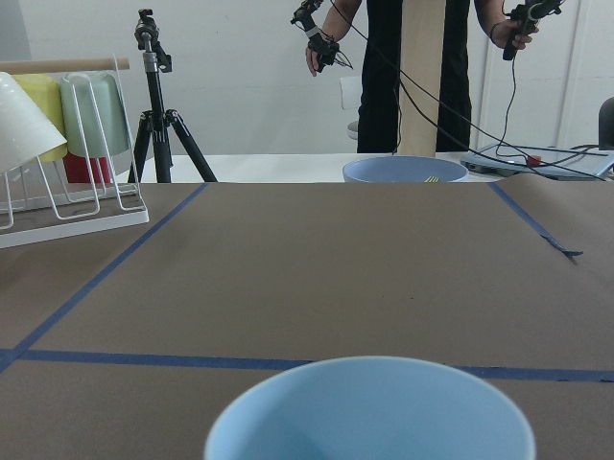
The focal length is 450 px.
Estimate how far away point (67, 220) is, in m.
0.50
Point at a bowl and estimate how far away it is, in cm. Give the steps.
Position in the image: (404, 168)
Opposite edges: (342, 169), (466, 169)
Size in pixels = 466 - 342 = 124 px
Physical size ≈ 19.7 cm
Distance from the camera = focal length * physical size / size in pixels = 450 * 19.7 / 124 = 71.5 cm
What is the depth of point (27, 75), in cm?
45.4
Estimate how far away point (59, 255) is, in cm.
42.5
